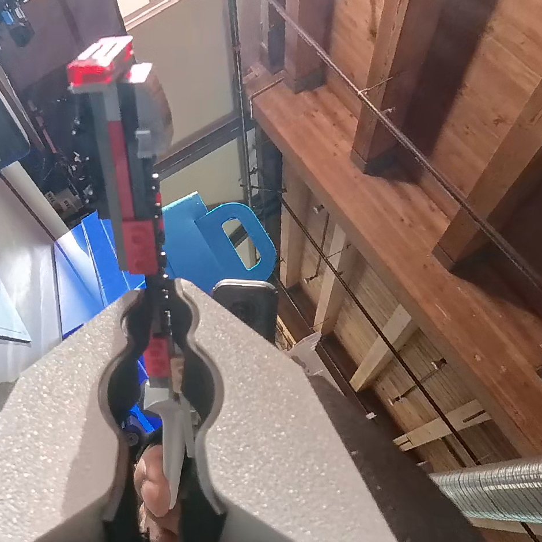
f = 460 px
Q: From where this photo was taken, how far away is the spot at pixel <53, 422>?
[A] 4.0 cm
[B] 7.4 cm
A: [B]
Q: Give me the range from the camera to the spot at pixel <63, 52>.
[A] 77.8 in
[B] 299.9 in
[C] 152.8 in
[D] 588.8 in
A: [C]
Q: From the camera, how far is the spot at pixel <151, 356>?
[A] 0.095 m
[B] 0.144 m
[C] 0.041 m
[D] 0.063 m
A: [B]
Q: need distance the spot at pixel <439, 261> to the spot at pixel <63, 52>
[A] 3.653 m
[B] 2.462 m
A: [A]
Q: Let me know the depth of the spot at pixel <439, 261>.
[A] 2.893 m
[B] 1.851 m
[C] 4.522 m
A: [C]
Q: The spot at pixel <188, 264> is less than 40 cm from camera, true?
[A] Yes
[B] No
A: [B]
